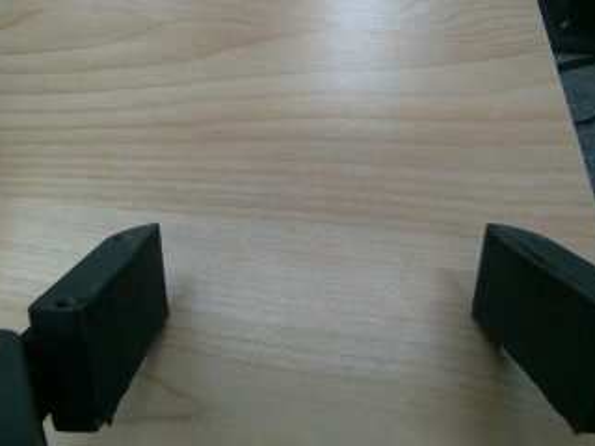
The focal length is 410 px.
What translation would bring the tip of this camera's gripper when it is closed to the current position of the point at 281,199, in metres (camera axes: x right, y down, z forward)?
(-0.011, -0.013, 0.005)

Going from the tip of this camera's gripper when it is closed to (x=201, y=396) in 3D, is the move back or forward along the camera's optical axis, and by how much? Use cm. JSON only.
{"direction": "back", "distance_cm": 2.1}

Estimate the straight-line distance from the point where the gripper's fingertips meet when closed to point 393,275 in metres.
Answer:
0.021

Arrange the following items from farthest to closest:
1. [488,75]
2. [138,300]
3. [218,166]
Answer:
[488,75]
[218,166]
[138,300]

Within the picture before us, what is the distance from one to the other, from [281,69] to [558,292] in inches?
4.45

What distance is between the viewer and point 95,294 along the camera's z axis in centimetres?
6.2

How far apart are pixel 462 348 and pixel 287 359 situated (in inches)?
1.67

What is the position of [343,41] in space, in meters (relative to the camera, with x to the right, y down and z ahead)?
(0.017, -0.068, 0.152)

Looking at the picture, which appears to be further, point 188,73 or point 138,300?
point 188,73

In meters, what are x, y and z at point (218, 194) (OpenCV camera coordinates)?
(-0.023, -0.008, 0.118)

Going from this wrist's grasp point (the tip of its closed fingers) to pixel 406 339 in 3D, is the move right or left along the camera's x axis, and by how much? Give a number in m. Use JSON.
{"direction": "right", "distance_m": 0.021}

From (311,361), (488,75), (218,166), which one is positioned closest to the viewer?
(311,361)

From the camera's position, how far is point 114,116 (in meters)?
0.132

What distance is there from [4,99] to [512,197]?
168 millimetres

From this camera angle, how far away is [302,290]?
4.12 inches

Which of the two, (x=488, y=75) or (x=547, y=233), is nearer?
(x=547, y=233)

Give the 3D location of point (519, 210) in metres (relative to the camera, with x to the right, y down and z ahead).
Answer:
(0.064, -0.003, 0.118)

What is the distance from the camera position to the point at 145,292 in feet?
0.255

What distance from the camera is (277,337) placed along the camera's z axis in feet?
0.324

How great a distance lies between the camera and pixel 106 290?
64 mm

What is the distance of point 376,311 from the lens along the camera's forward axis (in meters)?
0.102

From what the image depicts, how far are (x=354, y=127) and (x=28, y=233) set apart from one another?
0.102 metres

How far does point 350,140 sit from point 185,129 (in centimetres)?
5.3

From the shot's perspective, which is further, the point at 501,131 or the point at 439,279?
the point at 501,131

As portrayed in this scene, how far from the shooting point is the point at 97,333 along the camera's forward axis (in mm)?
61

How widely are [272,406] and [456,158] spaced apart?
0.090 m

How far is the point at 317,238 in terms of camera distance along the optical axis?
0.112 metres
